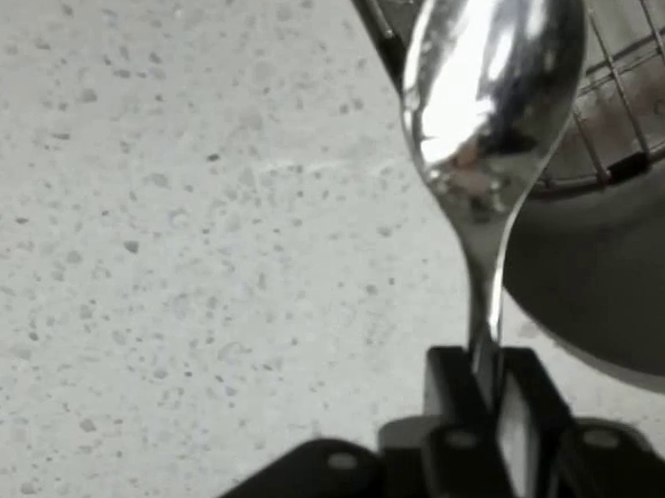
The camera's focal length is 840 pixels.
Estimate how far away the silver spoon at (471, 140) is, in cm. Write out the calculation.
Physical size ~ 2.9 cm
Edge pixels: (402, 122), (549, 162)
Apparent size = sqrt((549 - 402)**2 + (162 - 122)**2) = 152 px
Distance = focal length * physical size / apparent size = 840 * 2.9 / 152 = 16.0 cm
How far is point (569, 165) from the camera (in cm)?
46.4
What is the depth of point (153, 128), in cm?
23.2
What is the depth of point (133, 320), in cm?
25.1
